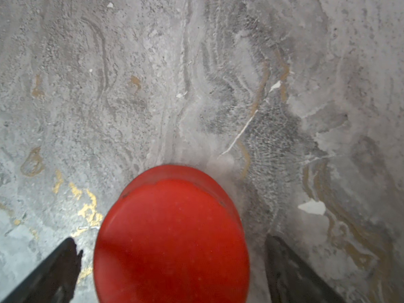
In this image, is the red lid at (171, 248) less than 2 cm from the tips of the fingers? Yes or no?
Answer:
yes
